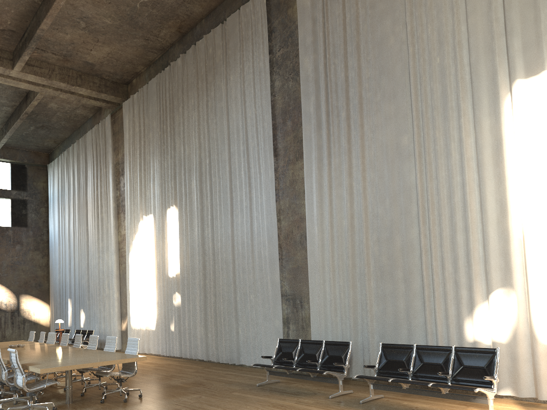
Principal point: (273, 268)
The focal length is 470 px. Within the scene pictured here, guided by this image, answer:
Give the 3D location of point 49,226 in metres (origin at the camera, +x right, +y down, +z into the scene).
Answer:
(-10.84, -2.05, 22.71)

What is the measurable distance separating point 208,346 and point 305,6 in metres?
8.22

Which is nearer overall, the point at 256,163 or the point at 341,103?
the point at 341,103

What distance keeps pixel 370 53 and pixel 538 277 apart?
4.87 m

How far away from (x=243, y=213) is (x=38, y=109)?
471 inches

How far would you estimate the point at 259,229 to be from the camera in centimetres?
1072

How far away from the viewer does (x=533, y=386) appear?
638 centimetres

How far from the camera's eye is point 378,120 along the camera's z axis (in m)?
8.27

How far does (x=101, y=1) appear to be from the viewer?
1194 centimetres

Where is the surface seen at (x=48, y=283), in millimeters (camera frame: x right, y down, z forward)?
(-11104, 729, 23152)

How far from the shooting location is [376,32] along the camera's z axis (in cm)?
832

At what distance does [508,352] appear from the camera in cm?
658

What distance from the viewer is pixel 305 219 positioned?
9839mm

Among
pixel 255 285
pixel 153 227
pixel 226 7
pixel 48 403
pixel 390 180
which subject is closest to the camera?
pixel 48 403

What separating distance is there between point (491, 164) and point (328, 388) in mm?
4406

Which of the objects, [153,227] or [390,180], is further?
[153,227]

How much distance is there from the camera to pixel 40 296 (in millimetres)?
22871

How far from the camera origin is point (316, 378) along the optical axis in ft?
25.9

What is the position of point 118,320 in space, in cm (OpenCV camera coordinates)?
(-549, 183, 1666)

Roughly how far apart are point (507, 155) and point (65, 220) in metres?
19.0

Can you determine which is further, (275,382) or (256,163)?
(256,163)

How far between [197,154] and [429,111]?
6796 mm

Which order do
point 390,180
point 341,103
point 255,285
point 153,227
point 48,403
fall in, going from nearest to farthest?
point 48,403 < point 390,180 < point 341,103 < point 255,285 < point 153,227
